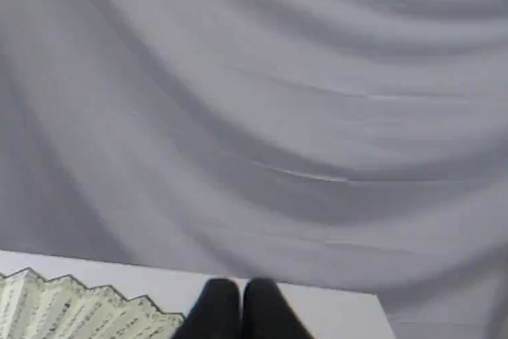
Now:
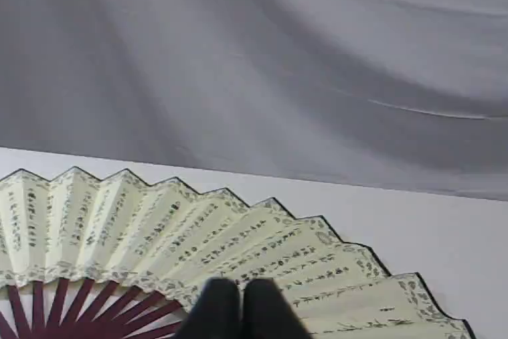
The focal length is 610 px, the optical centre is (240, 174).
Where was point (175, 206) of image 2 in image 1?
[67, 304]
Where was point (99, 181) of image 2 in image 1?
[4, 279]
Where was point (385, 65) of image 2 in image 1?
[262, 132]
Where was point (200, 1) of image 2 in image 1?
[101, 69]
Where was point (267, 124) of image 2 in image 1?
[159, 177]
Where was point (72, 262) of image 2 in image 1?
out of view
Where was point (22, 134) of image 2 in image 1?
out of view
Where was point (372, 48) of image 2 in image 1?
[251, 118]
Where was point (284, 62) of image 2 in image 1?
[175, 125]
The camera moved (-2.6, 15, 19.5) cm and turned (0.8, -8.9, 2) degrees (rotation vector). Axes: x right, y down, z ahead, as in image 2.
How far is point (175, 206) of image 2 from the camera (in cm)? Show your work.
Same point in image 1: (67, 304)
Lens distortion: small
Corrected for the turn = (67, 304) rotated by (-0.8, 8.9, -2) degrees = (170, 313)
Disparity in y = 313 − 206 = 107 px
Pixels from centre = 313 − 174 = 139 px
Depth = (focal length × move down − pixels from centre × move ahead) ÷ disparity = (610 × 15 − 139 × 19.5) ÷ 107 = (9150 − 2710.5) ÷ 107 = 6439.5 ÷ 107 = 60.2 cm
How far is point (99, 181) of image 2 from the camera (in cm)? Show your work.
Same point in image 1: (4, 279)
Lens distortion: small
Corrected for the turn = (4, 279) rotated by (-0.8, 8.9, -2) degrees = (111, 289)
Disparity in y = 289 − 181 = 108 px
Pixels from centre = 289 − 174 = 115 px
Depth = (focal length × move down − pixels from centre × move ahead) ÷ disparity = (610 × 15 − 115 × 19.5) ÷ 108 = (9150 − 2242.5) ÷ 108 = 6907.5 ÷ 108 = 64.0 cm
